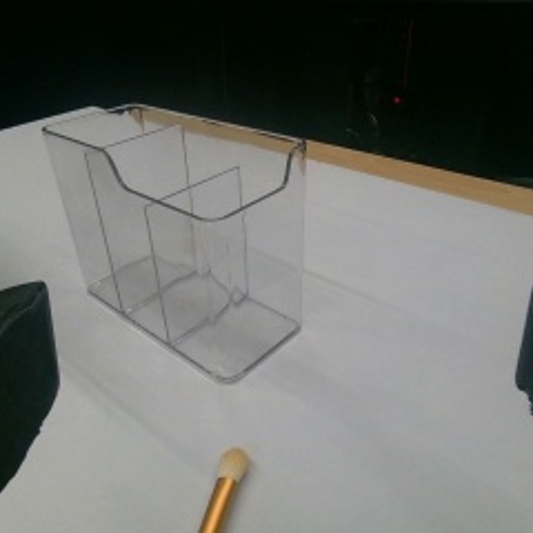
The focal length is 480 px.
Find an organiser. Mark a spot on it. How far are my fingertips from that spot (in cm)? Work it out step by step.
Where the fingertips would meet: at (281, 294), depth ≈ 11.2 cm
Organiser: at (178, 238), depth ≈ 19.6 cm
Forward = object depth - fingertip depth = 19.6 - 11.2 = 8.4 cm
Right of the fingertips ≈ -3.5 cm
Down from the fingertips ≈ -1.8 cm
Straight-line distance = √(forward² + right² + down²) = √(8.4² + (-3.5)² + (-1.8)²) = 9.3 cm
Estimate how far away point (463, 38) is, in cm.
159.2
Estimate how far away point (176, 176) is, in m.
0.27
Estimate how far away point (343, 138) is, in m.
1.72
